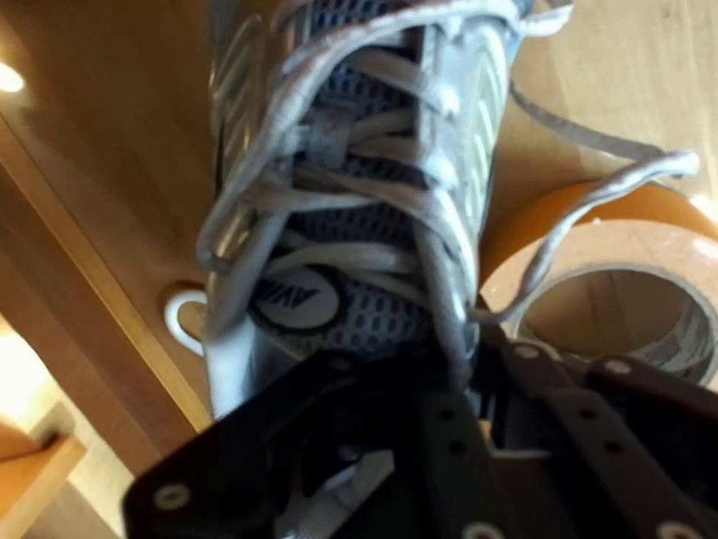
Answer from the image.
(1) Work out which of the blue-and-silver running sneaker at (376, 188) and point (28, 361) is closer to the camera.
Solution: The blue-and-silver running sneaker at (376, 188)
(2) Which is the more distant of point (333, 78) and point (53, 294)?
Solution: Point (53, 294)
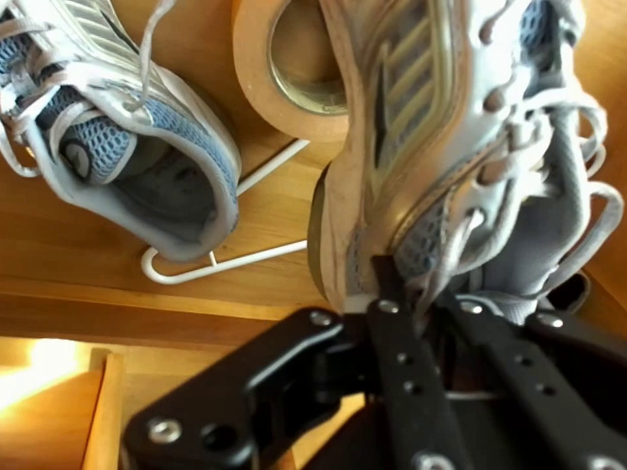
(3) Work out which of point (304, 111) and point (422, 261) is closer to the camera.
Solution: Point (422, 261)
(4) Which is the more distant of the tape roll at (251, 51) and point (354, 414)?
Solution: The tape roll at (251, 51)
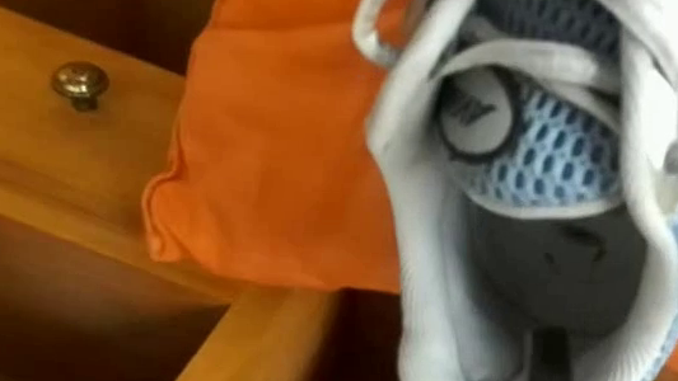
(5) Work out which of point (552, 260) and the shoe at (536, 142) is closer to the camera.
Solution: The shoe at (536, 142)
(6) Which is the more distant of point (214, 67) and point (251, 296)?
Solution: Point (251, 296)
